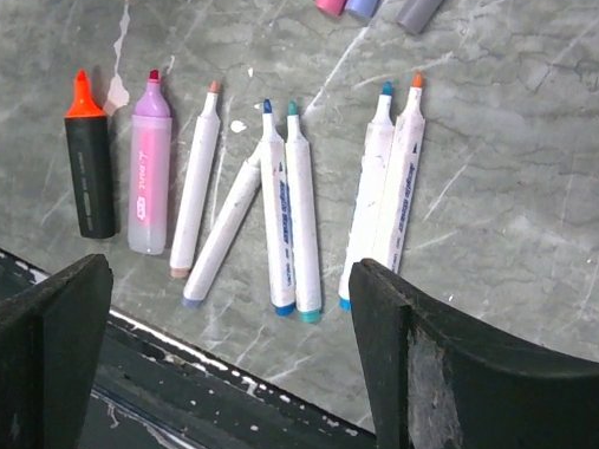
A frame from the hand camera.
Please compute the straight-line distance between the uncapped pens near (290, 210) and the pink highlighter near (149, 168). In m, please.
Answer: 0.083
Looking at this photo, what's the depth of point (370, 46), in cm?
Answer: 24.2
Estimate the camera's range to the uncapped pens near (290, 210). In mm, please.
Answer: 262
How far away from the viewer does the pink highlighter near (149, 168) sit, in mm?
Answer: 277
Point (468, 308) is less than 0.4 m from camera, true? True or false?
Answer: True
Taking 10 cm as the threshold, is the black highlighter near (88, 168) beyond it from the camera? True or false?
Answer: True
